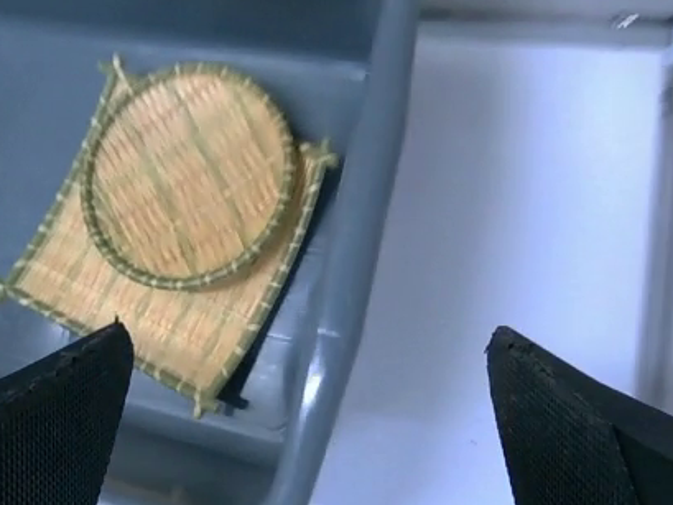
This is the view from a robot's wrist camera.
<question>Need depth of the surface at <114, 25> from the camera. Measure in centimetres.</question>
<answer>approx. 54.7 cm</answer>
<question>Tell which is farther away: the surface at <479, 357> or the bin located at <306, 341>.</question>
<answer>the surface at <479, 357></answer>
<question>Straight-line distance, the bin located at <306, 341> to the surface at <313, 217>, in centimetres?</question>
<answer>approx. 17.0 cm</answer>
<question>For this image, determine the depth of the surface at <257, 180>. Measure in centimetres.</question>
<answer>approx. 49.2 cm</answer>
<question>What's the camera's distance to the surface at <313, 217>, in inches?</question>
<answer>approx. 19.7 in</answer>
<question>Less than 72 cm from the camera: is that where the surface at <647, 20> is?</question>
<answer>yes</answer>
